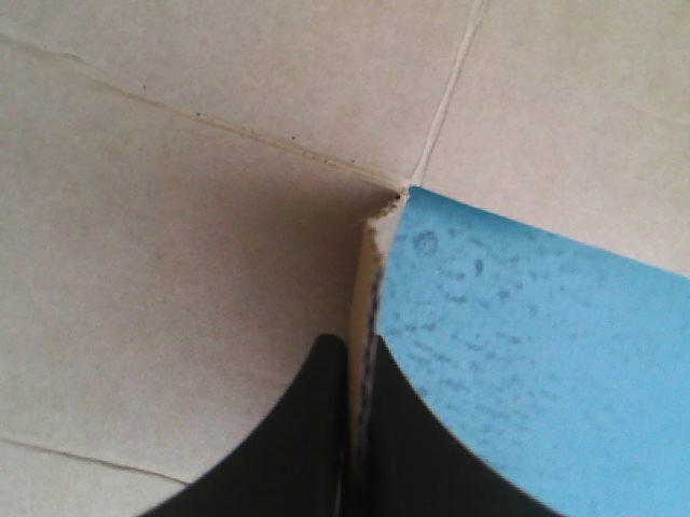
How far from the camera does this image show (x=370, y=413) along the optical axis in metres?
0.09

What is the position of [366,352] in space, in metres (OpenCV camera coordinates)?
(0.005, 0.024, 0.108)

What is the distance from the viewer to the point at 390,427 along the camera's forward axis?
82 millimetres

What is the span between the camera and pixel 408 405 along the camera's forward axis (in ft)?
0.29

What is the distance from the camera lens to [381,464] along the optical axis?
0.07 meters

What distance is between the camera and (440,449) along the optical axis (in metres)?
0.08

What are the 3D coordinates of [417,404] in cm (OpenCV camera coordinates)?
(1.2, 2.9, 8.9)

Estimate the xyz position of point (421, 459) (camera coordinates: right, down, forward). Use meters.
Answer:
(0.011, 0.031, 0.073)

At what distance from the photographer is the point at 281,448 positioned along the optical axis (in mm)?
75

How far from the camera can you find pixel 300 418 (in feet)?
0.28

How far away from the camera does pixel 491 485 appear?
67mm

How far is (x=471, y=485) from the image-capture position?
6.7 centimetres
